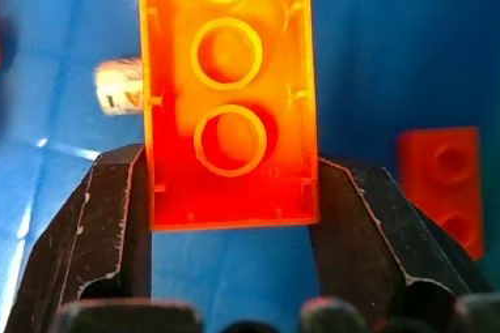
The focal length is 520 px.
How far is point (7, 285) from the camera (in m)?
0.14
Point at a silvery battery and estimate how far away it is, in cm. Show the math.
Pixel: (119, 79)
Opposite edges: (118, 60), (118, 114)
Span in pixels = 114 − 60 = 54 px
Real span ≈ 1.1 cm
Depth = focal length × real span ÷ span in pixels = 520 × 1.1 ÷ 54 = 10.6 cm
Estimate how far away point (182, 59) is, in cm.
10.3
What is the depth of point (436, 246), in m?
0.07
